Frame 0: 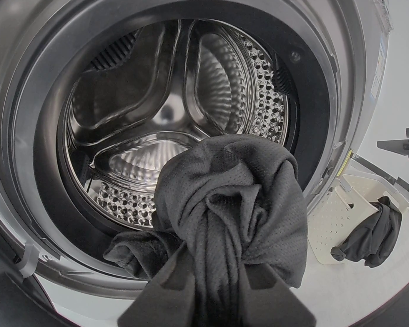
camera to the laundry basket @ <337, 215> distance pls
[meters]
0.435 metres
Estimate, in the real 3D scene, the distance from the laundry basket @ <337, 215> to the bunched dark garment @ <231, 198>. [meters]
0.637 metres
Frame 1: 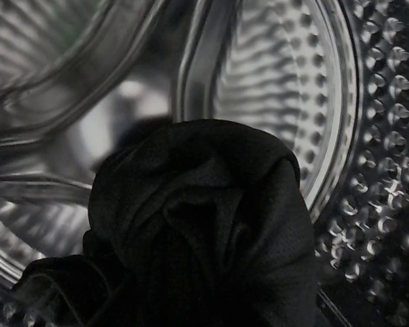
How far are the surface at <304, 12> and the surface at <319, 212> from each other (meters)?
0.237 metres
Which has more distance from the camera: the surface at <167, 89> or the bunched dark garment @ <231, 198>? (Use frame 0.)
The surface at <167, 89>
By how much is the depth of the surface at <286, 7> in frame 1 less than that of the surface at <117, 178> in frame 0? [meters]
0.209 metres
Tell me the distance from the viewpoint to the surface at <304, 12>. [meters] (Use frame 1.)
0.198 metres
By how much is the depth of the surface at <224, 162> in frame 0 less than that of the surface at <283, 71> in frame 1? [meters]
0.112 metres
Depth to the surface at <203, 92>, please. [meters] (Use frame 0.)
0.360 metres
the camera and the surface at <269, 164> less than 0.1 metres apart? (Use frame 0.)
Yep
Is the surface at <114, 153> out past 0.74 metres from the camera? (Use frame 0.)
Nope
